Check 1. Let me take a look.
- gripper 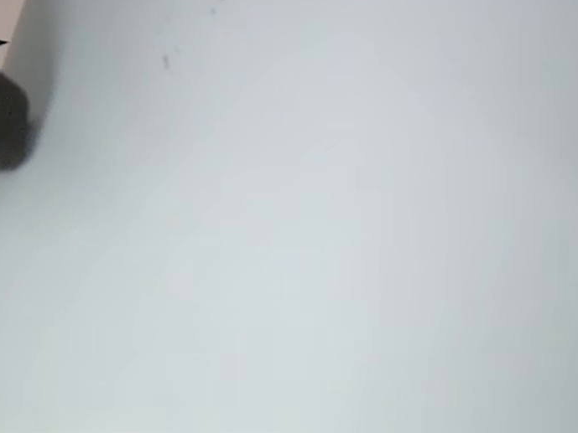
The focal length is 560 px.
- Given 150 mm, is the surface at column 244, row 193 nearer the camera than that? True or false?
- true
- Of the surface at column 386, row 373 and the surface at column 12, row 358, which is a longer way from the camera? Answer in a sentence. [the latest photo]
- Depth comparison of the surface at column 386, row 373 and the surface at column 12, row 358: the farther is the surface at column 12, row 358.
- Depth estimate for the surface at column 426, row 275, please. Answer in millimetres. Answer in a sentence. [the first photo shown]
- The surface at column 426, row 275 appears at a camera distance of 69 mm.
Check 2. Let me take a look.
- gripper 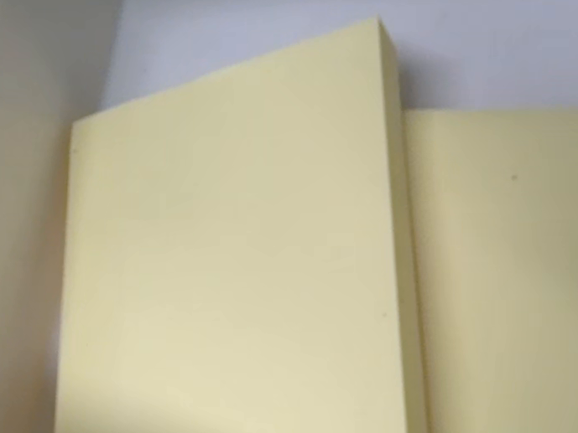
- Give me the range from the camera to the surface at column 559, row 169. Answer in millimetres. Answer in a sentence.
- The z-distance from the camera to the surface at column 559, row 169 is 94 mm.
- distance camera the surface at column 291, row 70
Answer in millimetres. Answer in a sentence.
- Measured from the camera, the surface at column 291, row 70 is 116 mm away.
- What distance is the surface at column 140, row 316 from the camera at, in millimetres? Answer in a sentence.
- The estimated depth of the surface at column 140, row 316 from the camera is 115 mm.
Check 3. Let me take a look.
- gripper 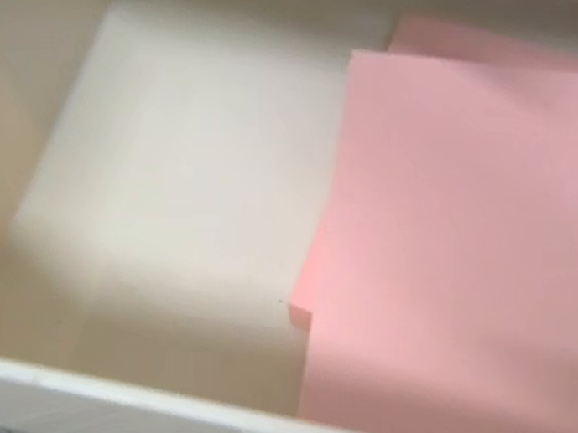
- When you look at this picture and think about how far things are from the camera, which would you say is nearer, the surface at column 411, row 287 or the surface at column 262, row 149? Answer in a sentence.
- Looking at the surface at column 411, row 287 and the surface at column 262, row 149, what sits nearer the lens is the surface at column 411, row 287.
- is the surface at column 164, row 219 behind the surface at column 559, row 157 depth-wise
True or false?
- true
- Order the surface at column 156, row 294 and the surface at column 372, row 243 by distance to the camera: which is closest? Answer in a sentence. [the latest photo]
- In the depth comparison of the surface at column 156, row 294 and the surface at column 372, row 243, the closer one is the surface at column 372, row 243.
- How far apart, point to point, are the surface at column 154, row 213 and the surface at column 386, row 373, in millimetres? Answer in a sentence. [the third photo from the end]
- The estimated distance from the surface at column 386, row 373 to the surface at column 154, row 213 is 49 mm.
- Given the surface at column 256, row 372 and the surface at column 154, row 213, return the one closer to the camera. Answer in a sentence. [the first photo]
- The nearer to the camera, of the surface at column 256, row 372 and the surface at column 154, row 213, is the surface at column 256, row 372.
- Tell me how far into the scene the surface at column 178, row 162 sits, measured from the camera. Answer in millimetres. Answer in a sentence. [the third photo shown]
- The z-distance from the camera to the surface at column 178, row 162 is 146 mm.
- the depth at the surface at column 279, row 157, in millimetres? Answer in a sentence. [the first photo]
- Relative to the camera, the surface at column 279, row 157 sits at a depth of 90 mm.
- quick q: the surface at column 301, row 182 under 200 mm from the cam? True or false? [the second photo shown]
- true
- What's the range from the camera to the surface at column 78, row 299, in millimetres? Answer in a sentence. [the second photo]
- The surface at column 78, row 299 appears at a camera distance of 124 mm.
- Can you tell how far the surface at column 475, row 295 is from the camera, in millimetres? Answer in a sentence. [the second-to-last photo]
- Seen from the camera, the surface at column 475, row 295 lies at a depth of 95 mm.
